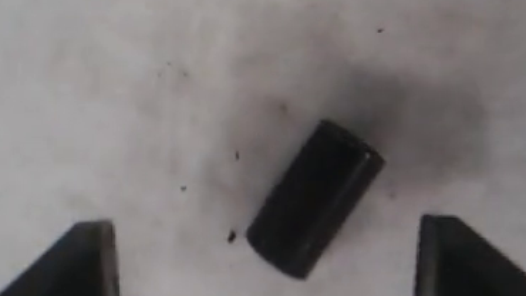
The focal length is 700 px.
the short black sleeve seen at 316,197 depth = 15 cm
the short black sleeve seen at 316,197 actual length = 3 cm
